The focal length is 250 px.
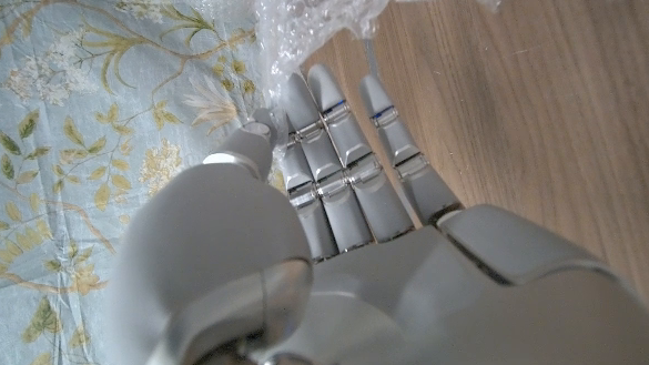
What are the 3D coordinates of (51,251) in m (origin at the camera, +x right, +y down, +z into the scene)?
(-0.435, 0.101, 0.399)

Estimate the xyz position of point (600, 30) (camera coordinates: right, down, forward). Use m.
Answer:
(0.174, -0.088, 0.154)

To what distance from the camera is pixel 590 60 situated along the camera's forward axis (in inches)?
6.32

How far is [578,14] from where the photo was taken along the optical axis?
0.16 m

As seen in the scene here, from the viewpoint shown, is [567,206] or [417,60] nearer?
[567,206]

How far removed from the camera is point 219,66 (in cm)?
54.8

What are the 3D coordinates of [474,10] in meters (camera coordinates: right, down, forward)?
(0.135, -0.143, 0.222)

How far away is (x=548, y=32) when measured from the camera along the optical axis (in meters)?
0.18

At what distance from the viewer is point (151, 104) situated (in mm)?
470

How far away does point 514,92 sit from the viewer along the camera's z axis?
205mm

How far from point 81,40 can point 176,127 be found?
0.724ft

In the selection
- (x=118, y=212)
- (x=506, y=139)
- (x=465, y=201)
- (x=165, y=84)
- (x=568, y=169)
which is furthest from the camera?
(x=165, y=84)

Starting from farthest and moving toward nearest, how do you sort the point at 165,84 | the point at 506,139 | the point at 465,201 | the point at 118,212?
the point at 165,84, the point at 118,212, the point at 465,201, the point at 506,139

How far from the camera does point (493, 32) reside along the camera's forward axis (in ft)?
0.69

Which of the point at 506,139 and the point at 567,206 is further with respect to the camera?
the point at 506,139

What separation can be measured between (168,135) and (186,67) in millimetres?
148

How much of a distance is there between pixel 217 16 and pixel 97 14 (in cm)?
22.0

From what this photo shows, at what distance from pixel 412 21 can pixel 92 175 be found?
54.9cm

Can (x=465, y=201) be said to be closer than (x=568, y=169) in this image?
No

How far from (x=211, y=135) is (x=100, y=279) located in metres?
0.28

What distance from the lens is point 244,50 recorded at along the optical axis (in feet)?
1.88

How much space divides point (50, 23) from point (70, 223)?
337 mm

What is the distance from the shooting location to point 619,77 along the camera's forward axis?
0.15 metres
